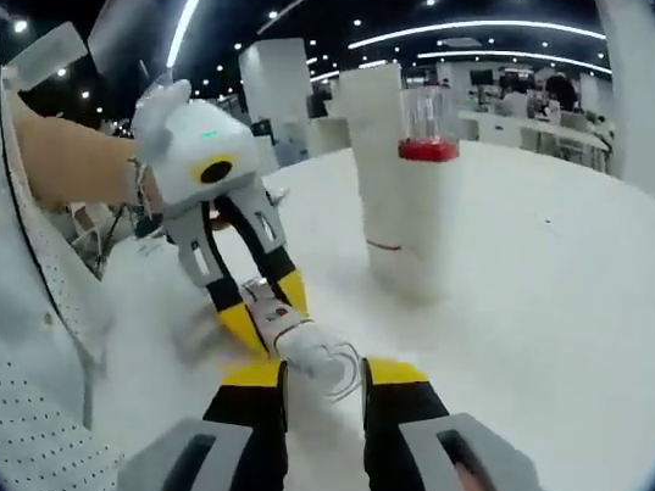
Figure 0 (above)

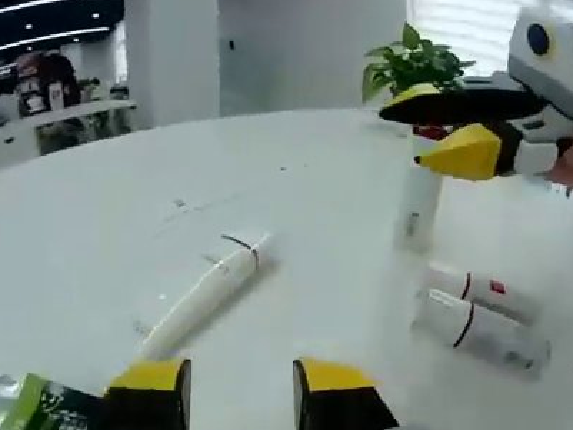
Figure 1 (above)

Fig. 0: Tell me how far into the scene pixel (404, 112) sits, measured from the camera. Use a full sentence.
From where the picture was taken, pixel (404, 112) is about 0.150m away.
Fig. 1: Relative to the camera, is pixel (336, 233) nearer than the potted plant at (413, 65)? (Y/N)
Y.
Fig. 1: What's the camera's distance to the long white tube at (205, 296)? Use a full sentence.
Measured from the camera, the long white tube at (205, 296) is 0.206m away.
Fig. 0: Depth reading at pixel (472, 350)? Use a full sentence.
The distance between the lens and pixel (472, 350) is 0.171m.
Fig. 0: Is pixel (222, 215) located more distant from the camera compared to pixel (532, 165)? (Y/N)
N.
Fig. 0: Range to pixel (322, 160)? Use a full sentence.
The depth of pixel (322, 160) is 0.812m.
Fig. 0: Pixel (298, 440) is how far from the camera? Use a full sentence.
Pixel (298, 440) is at a depth of 0.135m.
